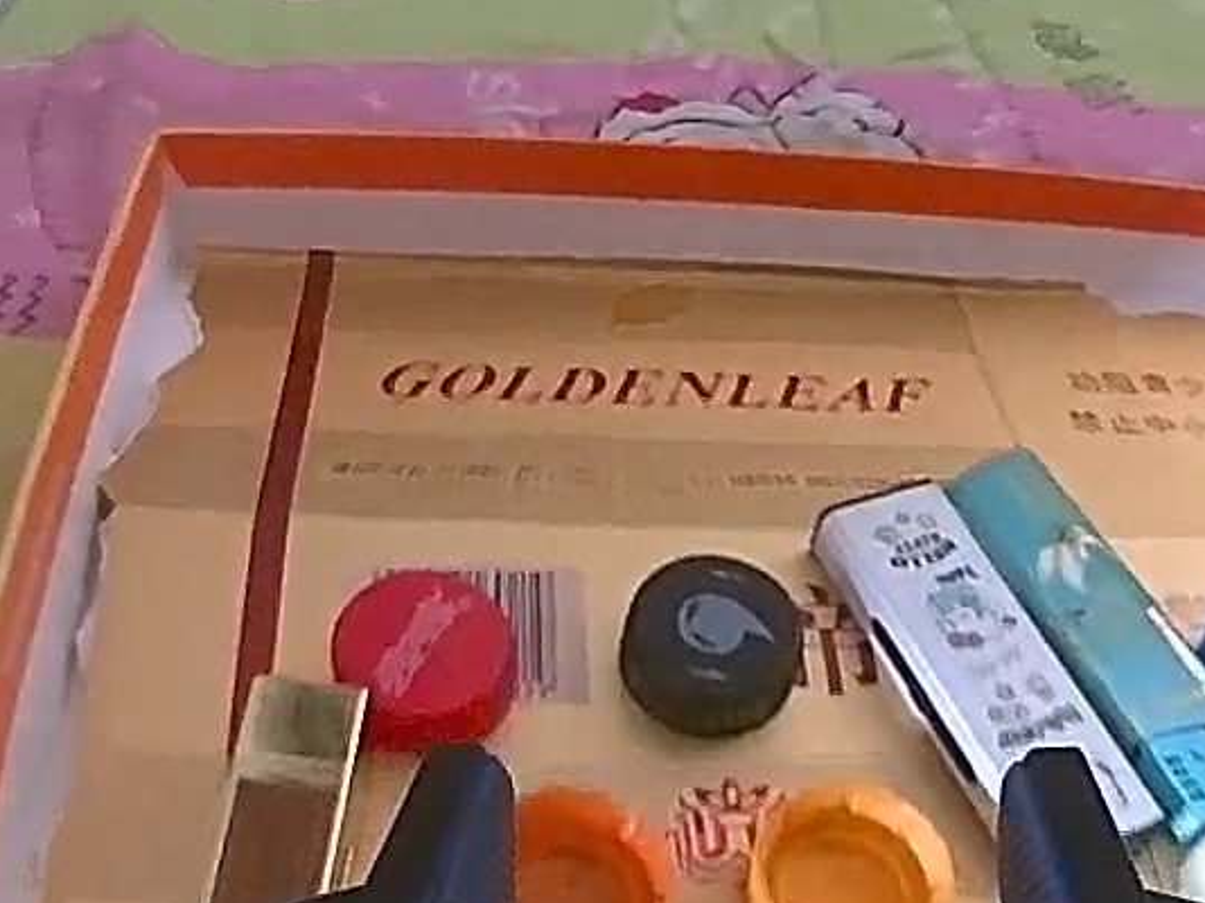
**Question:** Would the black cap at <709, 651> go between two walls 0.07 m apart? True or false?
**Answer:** True.

